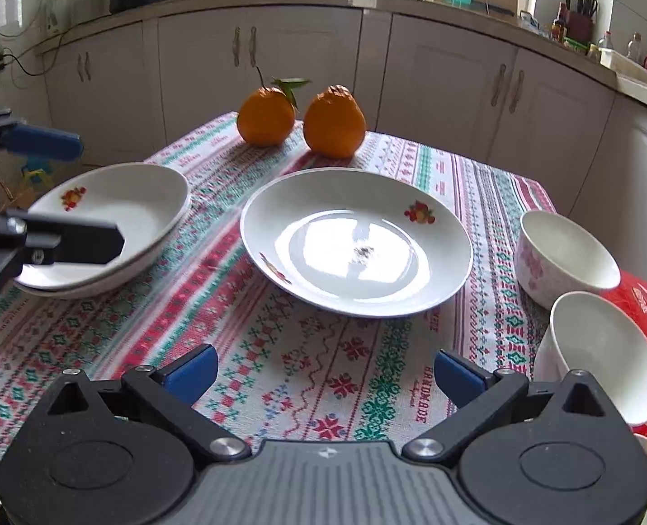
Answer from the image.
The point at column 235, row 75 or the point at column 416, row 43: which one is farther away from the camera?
point at column 235, row 75
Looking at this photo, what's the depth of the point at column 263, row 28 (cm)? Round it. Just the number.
87
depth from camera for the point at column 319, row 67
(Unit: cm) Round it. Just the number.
92
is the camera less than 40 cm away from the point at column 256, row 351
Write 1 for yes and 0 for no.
1
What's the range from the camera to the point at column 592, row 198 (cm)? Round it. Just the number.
83
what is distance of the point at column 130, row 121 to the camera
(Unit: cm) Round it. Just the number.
119
